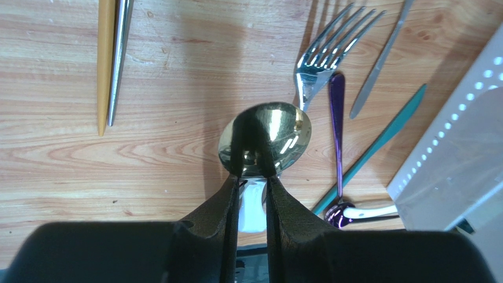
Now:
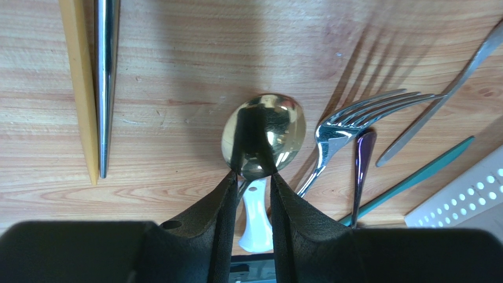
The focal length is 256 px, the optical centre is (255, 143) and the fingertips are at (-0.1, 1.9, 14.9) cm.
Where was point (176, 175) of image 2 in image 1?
[175, 127]
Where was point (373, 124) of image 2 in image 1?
[341, 68]
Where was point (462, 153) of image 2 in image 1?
[420, 105]
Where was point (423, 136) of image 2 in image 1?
[384, 83]
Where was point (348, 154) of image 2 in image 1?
[324, 103]
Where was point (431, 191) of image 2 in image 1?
[405, 154]
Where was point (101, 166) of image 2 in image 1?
[109, 115]
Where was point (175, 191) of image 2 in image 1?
[173, 149]
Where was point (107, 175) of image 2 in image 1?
[113, 126]
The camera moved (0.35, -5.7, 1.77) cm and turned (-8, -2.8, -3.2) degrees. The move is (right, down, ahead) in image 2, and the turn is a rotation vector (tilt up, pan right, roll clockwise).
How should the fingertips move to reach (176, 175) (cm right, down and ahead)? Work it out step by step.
Same point in image 1: (175, 127)
Lens distortion: small
Without the rotation = (175, 127) rotated by (8, 2.8, 3.2) degrees = (189, 87)
Disparity in y = 87 - 175 = -88 px
Pixels from centre = 87 - 143 = -56 px
Depth = (focal length * move down - pixels from centre * move ahead) / disparity = (256 * (-5.7) - (-56) * 1.77) / (-88) = (-1459.2 - (-99.12)) / (-88) = -1360.08 / (-88) = 15.5 cm
Right of the camera = (x - centre x) * depth / focal length = (176 - 255) * 15.5 / 256 = -4.8 cm
Down from the camera = (y - centre y) * depth / focal length = (175 - 143) * 15.5 / 256 = 1.9 cm
Offset = (right, down, depth) - fingertips = (-4.8, 1.9, 15.5) - (-0.1, 1.9, 14.9) = (-4.7, 0.0, 0.6) cm
If I closed now, would that point be between the fingertips? maybe
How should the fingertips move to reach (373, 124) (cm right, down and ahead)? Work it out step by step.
Same point in image 1: (341, 68)
Lens distortion: small
Without the rotation = (341, 68) rotated by (8, 2.8, 3.2) degrees = (366, 31)
Disparity in y = 31 - 124 = -93 px
Pixels from centre = 31 - 143 = -112 px
Depth = (focal length * move down - pixels from centre * move ahead) / disparity = (256 * (-5.7) - (-112) * 1.77) / (-93) = (-1459.2 - (-198.24)) / (-93) = -1260.96 / (-93) = 13.6 cm
Right of the camera = (x - centre x) * depth / focal length = (373 - 255) * 13.6 / 256 = 6.3 cm
Down from the camera = (y - centre y) * depth / focal length = (124 - 143) * 13.6 / 256 = -1.0 cm
Offset = (right, down, depth) - fingertips = (6.3, -1.0, 13.6) - (-0.1, 1.9, 14.9) = (6.4, -2.9, -1.3) cm
If I closed now, would that point be between the fingertips? no
